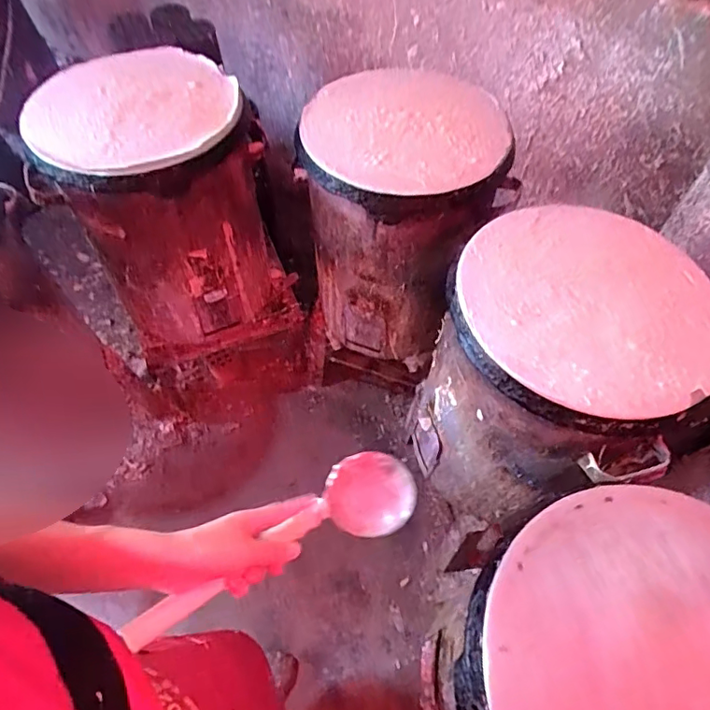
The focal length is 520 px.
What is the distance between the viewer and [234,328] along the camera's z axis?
1.295 meters

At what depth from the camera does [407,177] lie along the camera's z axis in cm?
90.4

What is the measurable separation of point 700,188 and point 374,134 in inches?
27.51

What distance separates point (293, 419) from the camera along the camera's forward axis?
1.616 metres

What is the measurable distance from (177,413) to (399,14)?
4.663 feet

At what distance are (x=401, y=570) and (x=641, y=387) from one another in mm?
920

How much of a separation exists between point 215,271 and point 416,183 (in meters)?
0.472

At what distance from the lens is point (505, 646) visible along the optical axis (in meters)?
0.511

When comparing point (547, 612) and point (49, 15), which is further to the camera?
point (49, 15)

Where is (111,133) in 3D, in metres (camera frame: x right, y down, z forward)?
(-0.402, -0.366, 0.860)

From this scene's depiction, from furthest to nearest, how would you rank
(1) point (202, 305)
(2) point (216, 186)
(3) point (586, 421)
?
(1) point (202, 305)
(2) point (216, 186)
(3) point (586, 421)

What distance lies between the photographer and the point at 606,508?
590 millimetres

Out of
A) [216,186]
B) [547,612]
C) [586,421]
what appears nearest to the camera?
[547,612]

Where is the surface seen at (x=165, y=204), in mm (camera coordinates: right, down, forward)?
(-340, -272, 937)

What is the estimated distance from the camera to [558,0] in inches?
50.88

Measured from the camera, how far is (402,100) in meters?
1.028

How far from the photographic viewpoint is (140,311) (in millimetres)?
1212

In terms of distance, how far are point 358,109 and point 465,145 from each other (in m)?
0.224

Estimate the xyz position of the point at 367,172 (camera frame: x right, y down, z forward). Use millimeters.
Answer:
(22, -319, 909)

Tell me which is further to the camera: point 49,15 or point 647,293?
point 49,15

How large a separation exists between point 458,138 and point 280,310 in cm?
59.0

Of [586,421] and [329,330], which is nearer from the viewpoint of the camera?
[586,421]

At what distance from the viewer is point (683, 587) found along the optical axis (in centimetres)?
55.0
